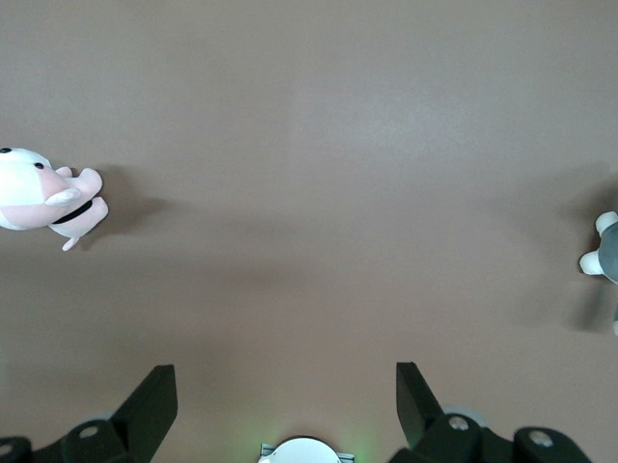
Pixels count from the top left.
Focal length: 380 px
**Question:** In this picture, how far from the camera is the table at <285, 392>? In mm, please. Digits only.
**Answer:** 720

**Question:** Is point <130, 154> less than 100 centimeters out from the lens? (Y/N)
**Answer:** Y

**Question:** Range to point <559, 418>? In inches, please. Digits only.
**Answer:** 27.6

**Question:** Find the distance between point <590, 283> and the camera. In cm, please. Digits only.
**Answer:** 65.0

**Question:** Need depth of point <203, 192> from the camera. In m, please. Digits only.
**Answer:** 0.655

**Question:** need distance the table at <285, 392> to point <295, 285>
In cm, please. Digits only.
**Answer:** 21.9

